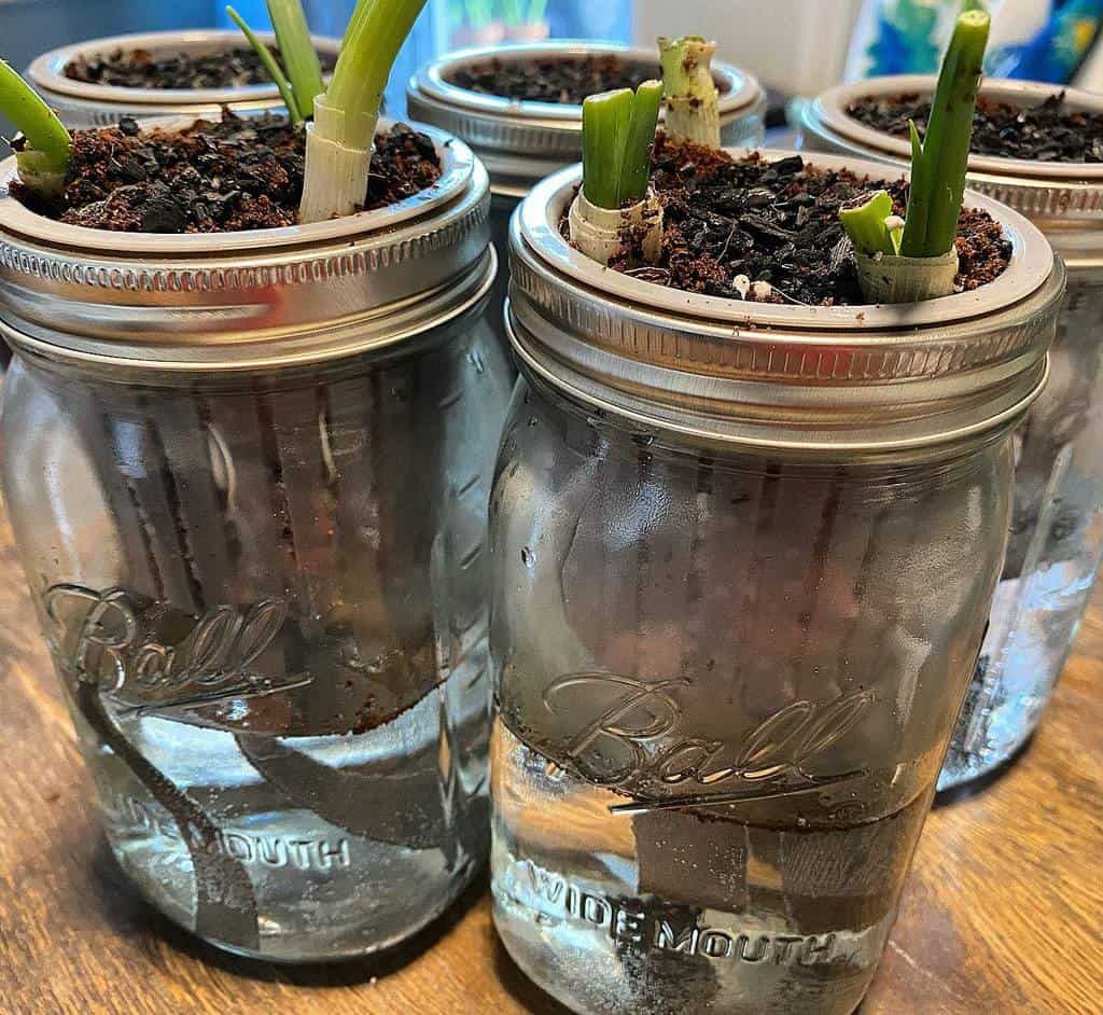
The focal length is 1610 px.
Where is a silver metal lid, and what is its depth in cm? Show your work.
Position in the image: (783, 345)
Edge pixels: (510, 323), (1044, 367)
Apparent size = sqrt((1044 - 510)^2 + (367 - 323)^2) = 536 px
Actual size ≈ 9.2 cm
Depth = focal length * actual size / apparent size = 1610 * 9.2 / 536 = 27.6 cm
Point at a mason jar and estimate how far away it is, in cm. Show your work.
Position in the image: (548, 124)
Edge pixels: (416, 117), (764, 97)
Apparent size = sqrt((764 - 416)^2 + (117 - 97)^2) = 349 px
Actual size ≈ 8.8 cm
Depth = focal length * actual size / apparent size = 1610 * 8.8 / 349 = 40.6 cm
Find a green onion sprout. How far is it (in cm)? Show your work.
Position in the image: (930, 186)
Edge pixels: (888, 302), (982, 10)
Apparent size = sqrt((982 - 888)^2 + (302 - 10)^2) = 307 px
Actual size ≈ 5.1 cm
Depth = focal length * actual size / apparent size = 1610 * 5.1 / 307 = 26.7 cm
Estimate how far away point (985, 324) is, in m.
0.271
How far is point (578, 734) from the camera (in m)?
0.337
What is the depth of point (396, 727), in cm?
37.2
